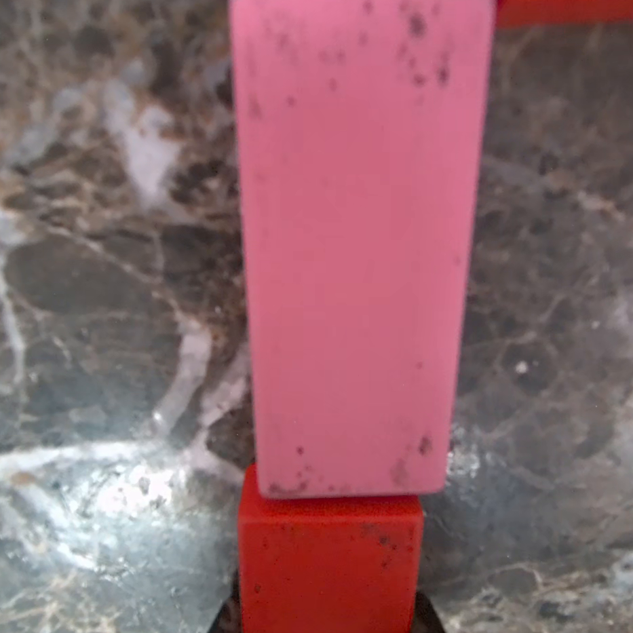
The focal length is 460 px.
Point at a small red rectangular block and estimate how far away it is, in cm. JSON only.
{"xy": [327, 553], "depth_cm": 7.3}
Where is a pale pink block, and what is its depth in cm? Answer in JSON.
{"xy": [368, 395], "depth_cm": 6.4}
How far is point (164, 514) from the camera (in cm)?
8.8
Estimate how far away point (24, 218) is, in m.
0.069
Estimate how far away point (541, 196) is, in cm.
7.1
